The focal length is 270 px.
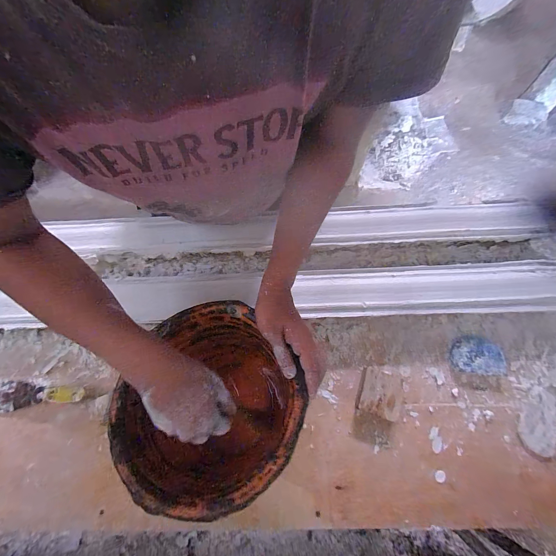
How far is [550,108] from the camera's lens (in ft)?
6.32

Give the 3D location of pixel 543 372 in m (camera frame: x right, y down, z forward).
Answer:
(0.473, 0.168, 0.516)

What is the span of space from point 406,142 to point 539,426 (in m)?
1.72

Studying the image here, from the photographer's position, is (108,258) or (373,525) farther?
(108,258)

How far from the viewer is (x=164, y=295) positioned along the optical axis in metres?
0.57

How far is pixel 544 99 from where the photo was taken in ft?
6.27

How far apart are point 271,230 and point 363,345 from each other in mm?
293

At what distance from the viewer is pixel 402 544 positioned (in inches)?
40.13

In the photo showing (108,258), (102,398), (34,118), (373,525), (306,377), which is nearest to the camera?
(34,118)

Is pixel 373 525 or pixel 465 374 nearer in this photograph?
pixel 373 525

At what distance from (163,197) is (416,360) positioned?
52.3 cm

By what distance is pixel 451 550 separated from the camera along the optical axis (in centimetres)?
102.8

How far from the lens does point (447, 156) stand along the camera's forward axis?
172.0 cm

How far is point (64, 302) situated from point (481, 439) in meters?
0.67

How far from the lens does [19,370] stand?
1.770 ft

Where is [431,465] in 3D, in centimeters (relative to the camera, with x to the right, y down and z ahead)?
(25.8, 31.5, 48.1)

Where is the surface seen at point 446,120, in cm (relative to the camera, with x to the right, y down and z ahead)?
(111.1, -105.4, 185.7)

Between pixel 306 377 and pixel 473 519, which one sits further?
pixel 473 519

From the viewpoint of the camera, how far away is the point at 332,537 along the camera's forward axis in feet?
3.36

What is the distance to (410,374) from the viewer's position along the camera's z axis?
52.9 centimetres

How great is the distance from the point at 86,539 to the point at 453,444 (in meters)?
1.34

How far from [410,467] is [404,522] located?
7.6 centimetres

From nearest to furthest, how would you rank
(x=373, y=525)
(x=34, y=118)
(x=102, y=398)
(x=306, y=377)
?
1. (x=34, y=118)
2. (x=306, y=377)
3. (x=373, y=525)
4. (x=102, y=398)
